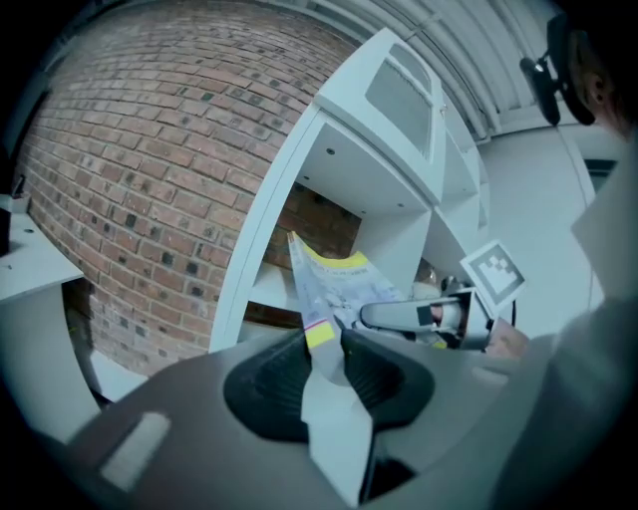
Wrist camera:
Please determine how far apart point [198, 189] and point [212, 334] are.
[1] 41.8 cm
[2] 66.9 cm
[1]
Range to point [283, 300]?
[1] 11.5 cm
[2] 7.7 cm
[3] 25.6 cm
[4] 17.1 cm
[4]
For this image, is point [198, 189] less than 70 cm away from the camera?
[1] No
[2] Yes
[2]
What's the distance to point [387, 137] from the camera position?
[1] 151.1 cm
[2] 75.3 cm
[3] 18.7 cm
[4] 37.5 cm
[3]
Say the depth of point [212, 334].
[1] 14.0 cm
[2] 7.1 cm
[1]
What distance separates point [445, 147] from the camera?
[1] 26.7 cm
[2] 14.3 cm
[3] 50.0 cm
[1]
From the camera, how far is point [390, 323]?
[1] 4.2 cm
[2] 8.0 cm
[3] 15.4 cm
[3]
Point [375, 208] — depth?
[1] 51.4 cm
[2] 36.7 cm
[2]
